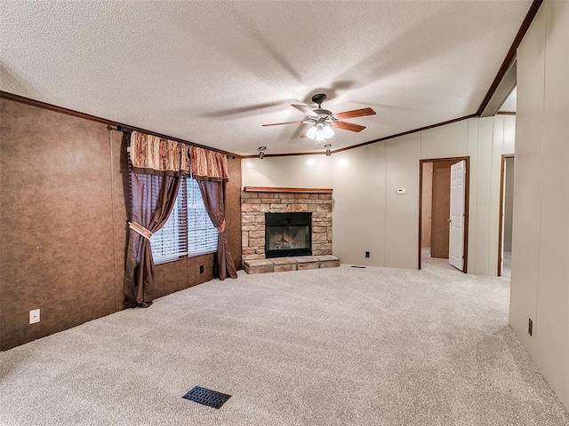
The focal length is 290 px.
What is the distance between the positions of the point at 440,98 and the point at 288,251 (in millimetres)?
3799

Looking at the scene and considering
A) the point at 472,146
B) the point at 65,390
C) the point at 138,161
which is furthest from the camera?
the point at 472,146

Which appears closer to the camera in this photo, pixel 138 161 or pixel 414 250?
pixel 138 161

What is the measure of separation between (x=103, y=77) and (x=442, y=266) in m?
5.94

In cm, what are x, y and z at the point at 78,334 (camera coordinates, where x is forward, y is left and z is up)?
(294, 208, -122)

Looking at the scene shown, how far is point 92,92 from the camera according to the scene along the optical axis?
2699 mm

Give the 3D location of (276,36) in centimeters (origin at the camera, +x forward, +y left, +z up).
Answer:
(205, 6, 124)

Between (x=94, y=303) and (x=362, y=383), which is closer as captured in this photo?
(x=362, y=383)

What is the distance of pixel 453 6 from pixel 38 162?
12.2ft

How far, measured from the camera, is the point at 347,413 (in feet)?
5.78

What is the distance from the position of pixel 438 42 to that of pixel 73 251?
3961 millimetres

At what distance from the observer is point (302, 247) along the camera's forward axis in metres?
6.14

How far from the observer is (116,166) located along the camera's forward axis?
3.56 metres

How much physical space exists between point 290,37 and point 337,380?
247 centimetres

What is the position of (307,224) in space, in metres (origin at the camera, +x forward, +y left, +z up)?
(6.11, -0.48, -0.23)

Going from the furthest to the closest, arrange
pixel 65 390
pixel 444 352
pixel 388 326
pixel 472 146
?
pixel 472 146
pixel 388 326
pixel 444 352
pixel 65 390

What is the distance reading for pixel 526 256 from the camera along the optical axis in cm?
239

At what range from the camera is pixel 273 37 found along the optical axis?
2.06 m

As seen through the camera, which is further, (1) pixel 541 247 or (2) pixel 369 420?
(1) pixel 541 247

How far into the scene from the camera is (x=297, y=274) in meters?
5.17

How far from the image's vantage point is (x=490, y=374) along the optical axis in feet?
6.97

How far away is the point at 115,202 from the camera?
355 cm

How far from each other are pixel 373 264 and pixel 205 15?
504cm
